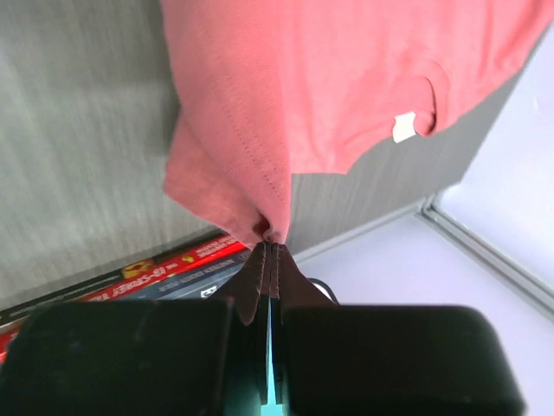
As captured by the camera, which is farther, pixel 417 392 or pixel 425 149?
pixel 425 149

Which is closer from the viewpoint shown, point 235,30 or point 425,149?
point 235,30

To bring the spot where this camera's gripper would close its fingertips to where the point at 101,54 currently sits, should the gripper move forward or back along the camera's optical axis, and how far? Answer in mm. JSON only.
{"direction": "forward", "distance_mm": 33}

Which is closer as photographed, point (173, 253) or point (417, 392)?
point (417, 392)

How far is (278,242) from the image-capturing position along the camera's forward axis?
0.464 ft

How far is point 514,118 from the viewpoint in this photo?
20.98 inches

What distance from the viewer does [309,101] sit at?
0.955 ft

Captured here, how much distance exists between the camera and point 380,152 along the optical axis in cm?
40.7

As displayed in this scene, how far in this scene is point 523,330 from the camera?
0.517 meters

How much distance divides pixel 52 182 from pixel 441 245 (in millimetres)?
632

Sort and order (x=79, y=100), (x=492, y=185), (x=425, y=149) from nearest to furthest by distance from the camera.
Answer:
1. (x=79, y=100)
2. (x=425, y=149)
3. (x=492, y=185)

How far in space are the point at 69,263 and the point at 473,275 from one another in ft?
2.011

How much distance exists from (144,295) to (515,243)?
0.611 m

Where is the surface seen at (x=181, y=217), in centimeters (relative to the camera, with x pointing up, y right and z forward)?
(-0.9, -8.3, 28.9)

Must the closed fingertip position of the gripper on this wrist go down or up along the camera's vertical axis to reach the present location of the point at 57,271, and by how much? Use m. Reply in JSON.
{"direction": "down", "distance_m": 0.030}

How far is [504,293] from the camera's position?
0.569 m

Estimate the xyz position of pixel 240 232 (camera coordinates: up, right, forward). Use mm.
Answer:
(-11, -17, 152)

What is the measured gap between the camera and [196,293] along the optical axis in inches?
10.95

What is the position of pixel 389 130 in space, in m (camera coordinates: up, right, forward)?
(0.087, 0.125, 0.379)

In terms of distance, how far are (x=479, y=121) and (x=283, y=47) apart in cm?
41.3

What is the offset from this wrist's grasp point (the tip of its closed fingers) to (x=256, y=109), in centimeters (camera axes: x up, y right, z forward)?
(6.2, -0.7, 0.1)

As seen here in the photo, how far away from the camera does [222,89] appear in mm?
150

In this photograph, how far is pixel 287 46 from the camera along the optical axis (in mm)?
245

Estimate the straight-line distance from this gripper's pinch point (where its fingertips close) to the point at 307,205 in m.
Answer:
0.243

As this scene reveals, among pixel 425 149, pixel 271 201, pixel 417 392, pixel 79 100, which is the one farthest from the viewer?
pixel 425 149

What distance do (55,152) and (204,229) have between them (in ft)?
0.462

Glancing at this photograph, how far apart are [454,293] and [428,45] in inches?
15.94
